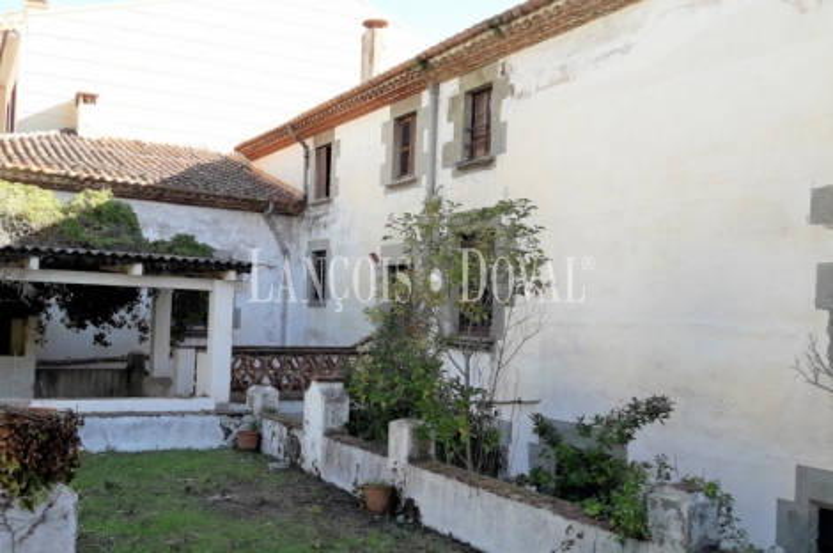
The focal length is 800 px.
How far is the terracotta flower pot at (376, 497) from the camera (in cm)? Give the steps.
Endpoints: (361, 495), (392, 495)
True size ≈ 29.6 cm
Size in the image = 392 - 361 = 31 px
Depth = focal length × true size / size in the image = 800 × 29.6 / 31 = 763.9 cm
